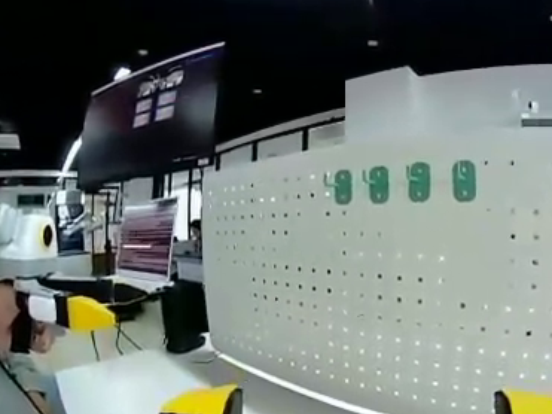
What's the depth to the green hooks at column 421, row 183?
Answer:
Roughly 0.322 meters from the viewpoint.
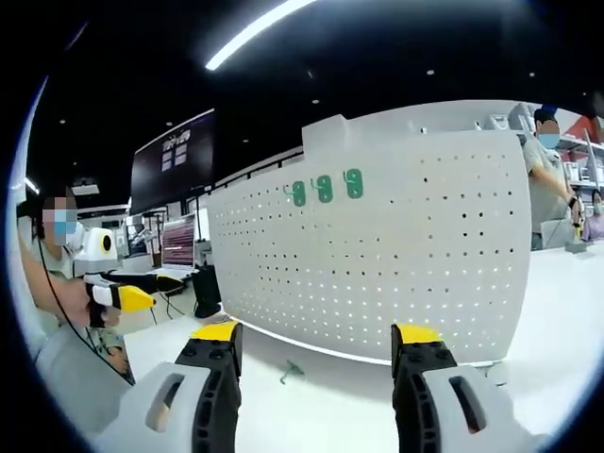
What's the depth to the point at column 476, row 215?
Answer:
Roughly 0.199 meters from the viewpoint.
